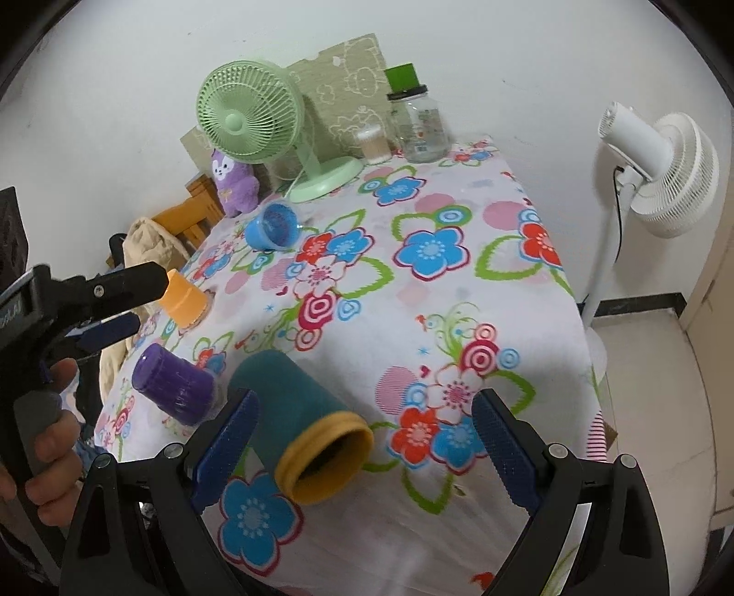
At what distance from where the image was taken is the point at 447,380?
7.52 inches

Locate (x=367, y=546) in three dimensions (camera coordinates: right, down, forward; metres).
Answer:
(0.002, 0.146, 0.133)

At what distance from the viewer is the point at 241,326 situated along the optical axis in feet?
1.07

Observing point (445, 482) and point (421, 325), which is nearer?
point (445, 482)

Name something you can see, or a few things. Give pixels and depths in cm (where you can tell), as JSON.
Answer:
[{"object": "white floor fan", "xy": [661, 169]}, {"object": "purple cup", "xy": [176, 383], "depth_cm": 22.0}, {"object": "orange cup", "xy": [183, 298], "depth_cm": 35.1}, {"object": "blue cup", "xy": [272, 226], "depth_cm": 40.4}]

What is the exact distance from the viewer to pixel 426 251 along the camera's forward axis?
0.29m

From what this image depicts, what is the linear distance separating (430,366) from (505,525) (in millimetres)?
127

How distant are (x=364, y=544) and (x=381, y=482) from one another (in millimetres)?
46

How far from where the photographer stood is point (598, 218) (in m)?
0.55

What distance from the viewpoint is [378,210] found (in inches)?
15.26

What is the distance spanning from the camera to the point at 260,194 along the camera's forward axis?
69.9 centimetres

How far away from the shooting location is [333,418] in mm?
145

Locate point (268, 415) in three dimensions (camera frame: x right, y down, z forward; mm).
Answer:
(-59, 62, 158)

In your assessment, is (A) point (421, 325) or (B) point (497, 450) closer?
(B) point (497, 450)

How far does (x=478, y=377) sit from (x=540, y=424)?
0.06 meters

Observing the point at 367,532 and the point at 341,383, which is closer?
the point at 367,532

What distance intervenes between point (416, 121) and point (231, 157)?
1.200 ft

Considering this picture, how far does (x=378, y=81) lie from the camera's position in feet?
1.47
